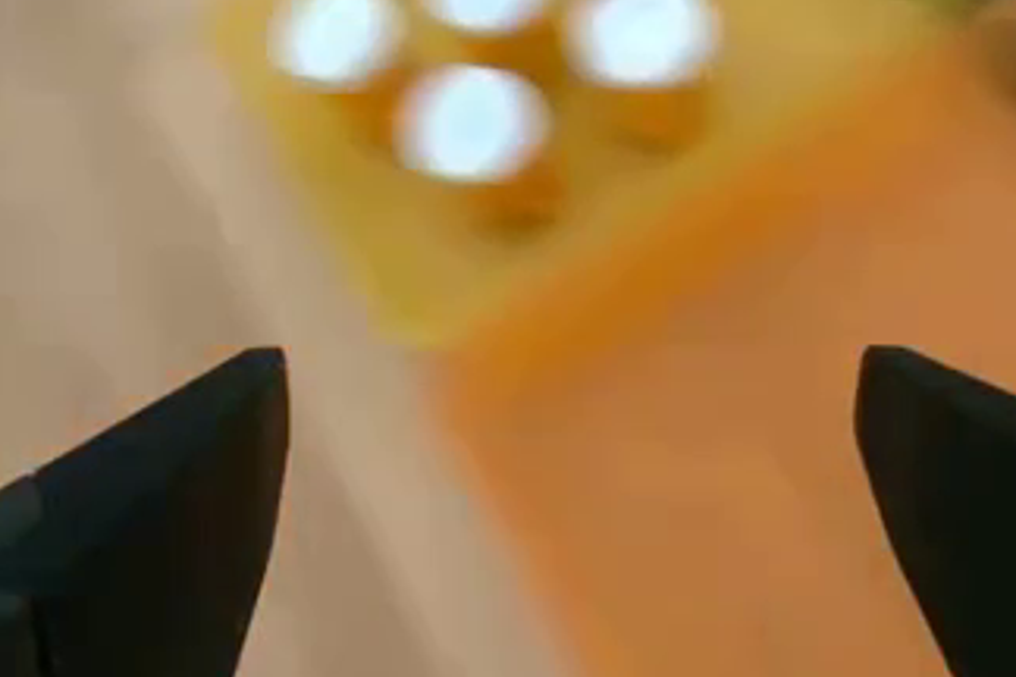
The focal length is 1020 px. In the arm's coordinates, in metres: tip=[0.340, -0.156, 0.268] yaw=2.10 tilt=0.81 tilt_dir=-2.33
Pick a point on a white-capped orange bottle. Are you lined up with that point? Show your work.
White-capped orange bottle: pixel (644, 20)
Going straight down, the gripper lands at: (719, 568)
Error right in the picture ≈ -0.006 m
Error up in the picture ≈ 0.181 m
Picture right, in the arm's axes = (cos(yaw), sin(yaw)) = (cos(2.10), sin(2.10)) = (-0.505, 0.863)
Picture up, in the arm's axes = (-sin(yaw), cos(yaw)) = (-0.863, -0.505)
Move = error right × picture right + error up × picture up = -0.006 × (-0.505, 0.863) + 0.181 × (-0.863, -0.505) = (-0.153, -0.097) m
New position = tip + move = (0.340, -0.156) + (-0.153, -0.097) = (0.187, -0.253) m
Length of the move = √((-0.153)² + (-0.097)²) = 0.181 m
Lined up (within 0.02 m)? 0.181 ≥ 0.02, so no
